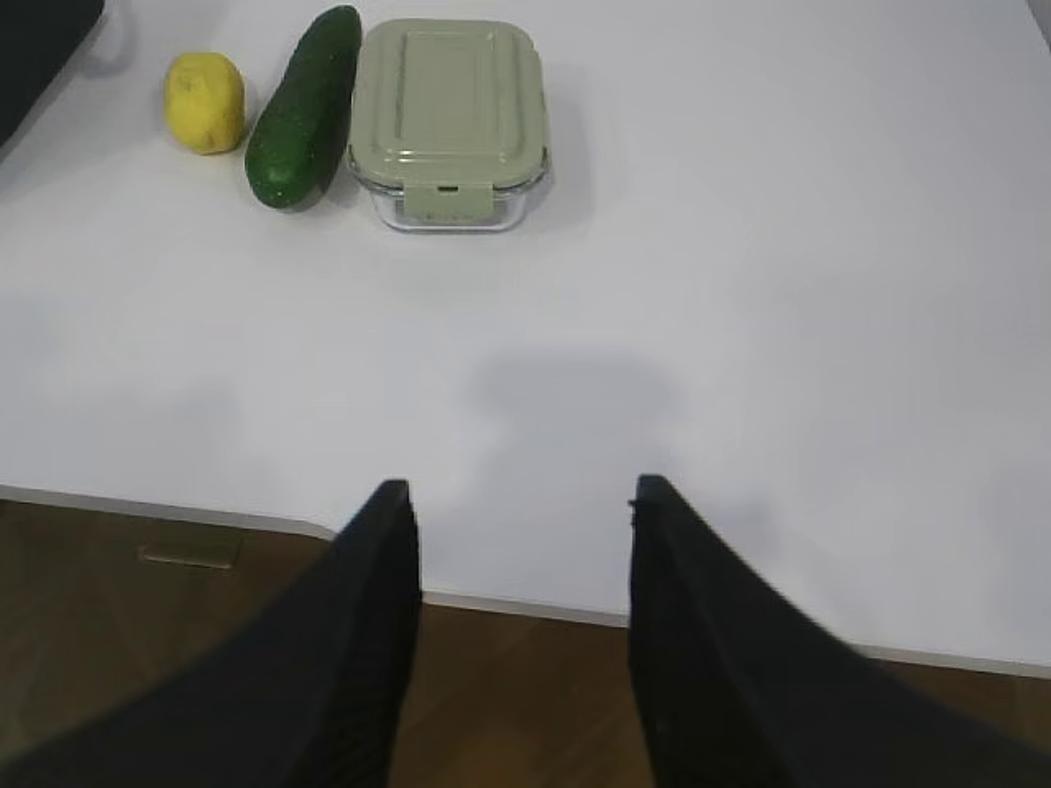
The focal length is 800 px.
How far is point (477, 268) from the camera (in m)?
0.438
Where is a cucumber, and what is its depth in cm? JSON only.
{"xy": [298, 143], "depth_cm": 43.5}
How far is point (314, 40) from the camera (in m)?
0.492
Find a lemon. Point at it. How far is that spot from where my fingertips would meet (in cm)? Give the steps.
Where the fingertips would meet: at (521, 533), depth ≈ 12.1 cm
Lemon: at (202, 82), depth ≈ 45.8 cm
Ahead = object depth - fingertip depth = 45.8 - 12.1 = 33.7 cm
Right of the fingertips ≈ -18.3 cm
Down from the fingertips ≈ -18.4 cm
Total distance = sqrt(ahead^2 + right^2 + down^2) = sqrt(33.7^2 + (-18.3)^2 + (-18.4)^2) = 42.5 cm
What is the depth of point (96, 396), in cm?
38.2
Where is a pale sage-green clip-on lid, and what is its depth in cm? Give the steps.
Position in the image: (447, 115)
Edge pixels: (352, 121), (546, 121)
Span in pixels = 546 - 352 = 194 px
Real span ≈ 10.1 cm
Depth = focal length * real span / span in pixels = 800 * 10.1 / 194 = 41.6 cm
